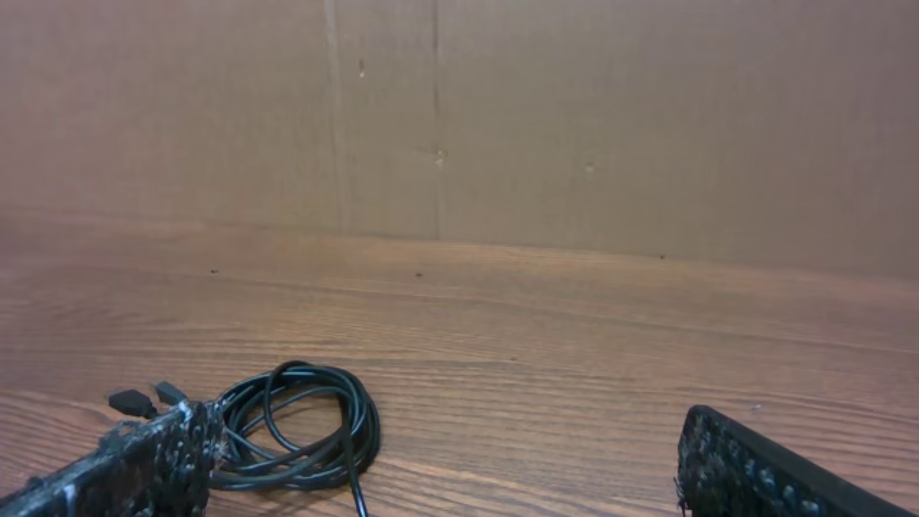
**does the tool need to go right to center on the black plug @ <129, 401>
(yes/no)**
no

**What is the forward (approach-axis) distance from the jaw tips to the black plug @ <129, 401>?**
17.2 cm

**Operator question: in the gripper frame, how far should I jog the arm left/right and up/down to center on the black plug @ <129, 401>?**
22.3 cm left / 14.9 cm down

